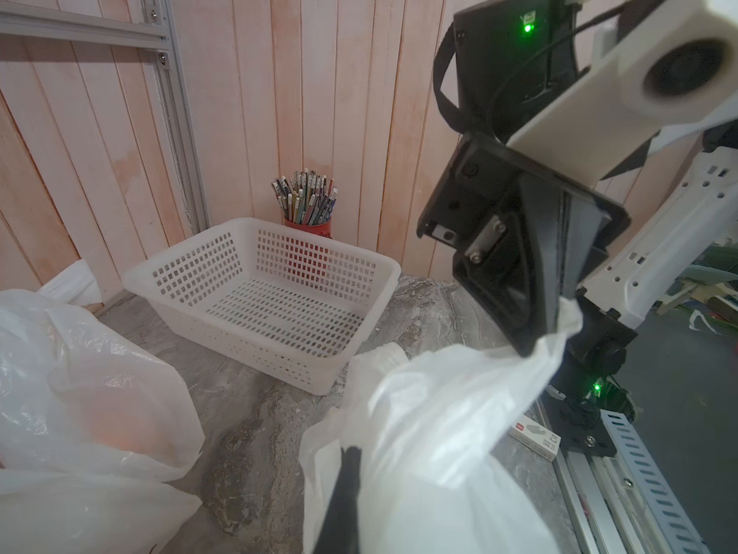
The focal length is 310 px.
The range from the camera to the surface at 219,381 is 0.424m.
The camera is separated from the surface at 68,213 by 0.475m.
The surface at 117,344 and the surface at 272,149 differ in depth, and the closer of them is the surface at 117,344.
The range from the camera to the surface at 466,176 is 0.159m.
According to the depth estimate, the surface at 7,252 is 0.408m from the camera.
